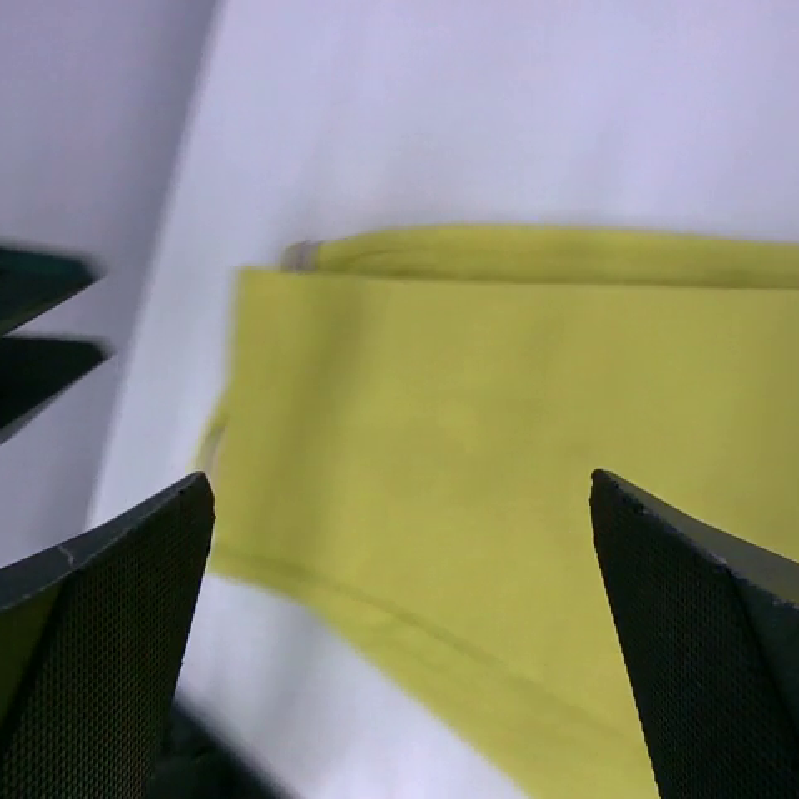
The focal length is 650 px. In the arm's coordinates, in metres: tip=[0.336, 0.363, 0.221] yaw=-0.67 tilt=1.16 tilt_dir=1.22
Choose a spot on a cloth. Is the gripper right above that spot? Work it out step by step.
Cloth: at (431, 390)
Spot straight below the gripper: (645, 505)
Error right in the picture: about -0.116 m
Error up in the picture: about 0.070 m
Picture right, in the arm's axes = (cos(yaw), sin(yaw)) = (cos(-0.67), sin(-0.67)) = (0.784, -0.621)
Picture up, in the arm's axes = (-sin(yaw), cos(yaw)) = (0.621, 0.784)
Move = error right * picture right + error up * picture up = -0.116 * (0.784, -0.621) + 0.070 * (0.621, 0.784) = (-0.047, 0.127) m
Target = tip + move = (0.336, 0.363) + (-0.047, 0.127) = (0.289, 0.490) m
Distance to move = sqrt((-0.047)^2 + 0.127^2) = 0.135 m
Lined up (within 0.02 m)? 0.135 >= 0.02, so no
